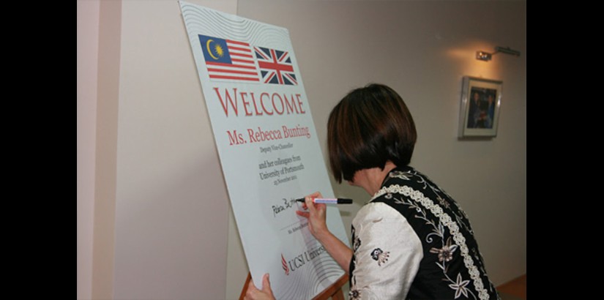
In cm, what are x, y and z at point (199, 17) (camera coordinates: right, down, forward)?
(-32, -41, 131)

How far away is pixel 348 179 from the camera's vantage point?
140 centimetres

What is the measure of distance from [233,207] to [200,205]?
0.41 m

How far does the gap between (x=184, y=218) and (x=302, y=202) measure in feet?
1.50

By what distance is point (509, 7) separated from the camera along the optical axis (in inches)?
150

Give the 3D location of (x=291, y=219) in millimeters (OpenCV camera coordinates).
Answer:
(-39, 246, 1471)

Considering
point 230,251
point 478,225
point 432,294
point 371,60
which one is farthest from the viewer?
point 478,225

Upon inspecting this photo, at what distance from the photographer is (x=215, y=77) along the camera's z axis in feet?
4.29

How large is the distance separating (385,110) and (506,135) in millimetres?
3190

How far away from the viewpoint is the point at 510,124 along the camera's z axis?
4047mm

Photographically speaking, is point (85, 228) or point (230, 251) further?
point (230, 251)

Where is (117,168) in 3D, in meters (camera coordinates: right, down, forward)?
(-0.61, 0.06, 1.38)

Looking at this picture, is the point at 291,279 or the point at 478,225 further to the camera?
the point at 478,225

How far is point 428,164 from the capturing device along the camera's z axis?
3102 mm

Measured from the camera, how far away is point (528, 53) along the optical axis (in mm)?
980

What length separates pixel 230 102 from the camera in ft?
4.41

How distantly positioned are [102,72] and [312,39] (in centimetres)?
113

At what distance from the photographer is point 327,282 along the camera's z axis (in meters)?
1.58

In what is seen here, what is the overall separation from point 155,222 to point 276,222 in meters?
0.45

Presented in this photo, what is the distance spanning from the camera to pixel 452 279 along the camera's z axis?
1105 millimetres

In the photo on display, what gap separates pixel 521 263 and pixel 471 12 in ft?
8.60

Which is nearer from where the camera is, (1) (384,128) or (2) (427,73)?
(1) (384,128)

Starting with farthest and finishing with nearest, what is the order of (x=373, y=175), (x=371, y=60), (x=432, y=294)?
(x=371, y=60)
(x=373, y=175)
(x=432, y=294)
